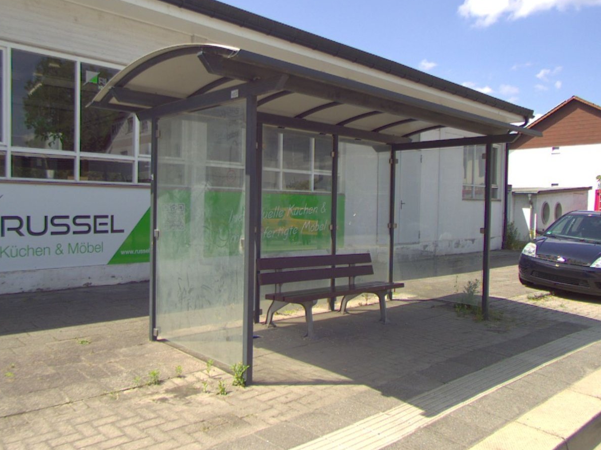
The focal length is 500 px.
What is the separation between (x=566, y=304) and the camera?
8.14 metres

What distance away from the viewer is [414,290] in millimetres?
8257

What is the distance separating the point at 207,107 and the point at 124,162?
4354 mm

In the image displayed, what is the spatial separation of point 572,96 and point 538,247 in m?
34.6

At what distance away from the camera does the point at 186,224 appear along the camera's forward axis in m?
8.91

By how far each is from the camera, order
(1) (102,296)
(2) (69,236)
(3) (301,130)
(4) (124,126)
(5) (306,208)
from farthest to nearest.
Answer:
1. (5) (306,208)
2. (4) (124,126)
3. (2) (69,236)
4. (1) (102,296)
5. (3) (301,130)

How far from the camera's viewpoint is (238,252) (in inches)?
385

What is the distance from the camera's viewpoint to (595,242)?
30.7ft

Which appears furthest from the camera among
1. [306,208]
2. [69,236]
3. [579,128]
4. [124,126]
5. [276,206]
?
[579,128]

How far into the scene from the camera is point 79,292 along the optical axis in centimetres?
703

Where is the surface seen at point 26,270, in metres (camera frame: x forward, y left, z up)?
(6.83, 3.98, -0.64)

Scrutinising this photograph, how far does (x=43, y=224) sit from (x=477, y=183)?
1427 cm

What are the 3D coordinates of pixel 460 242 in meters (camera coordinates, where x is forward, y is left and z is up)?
(16.42, -4.92, -0.53)

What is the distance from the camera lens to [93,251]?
301 inches

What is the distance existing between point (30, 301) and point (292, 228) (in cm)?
586

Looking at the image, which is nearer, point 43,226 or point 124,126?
point 43,226

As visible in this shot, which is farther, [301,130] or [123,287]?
[123,287]

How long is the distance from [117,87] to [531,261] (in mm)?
7906

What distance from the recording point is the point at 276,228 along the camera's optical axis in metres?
10.6

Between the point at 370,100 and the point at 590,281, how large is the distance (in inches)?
241

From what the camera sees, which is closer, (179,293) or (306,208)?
(179,293)

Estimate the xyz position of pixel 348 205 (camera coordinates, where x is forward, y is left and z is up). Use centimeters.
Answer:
(1232, -112, 45)

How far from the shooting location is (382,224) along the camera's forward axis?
13.4 meters
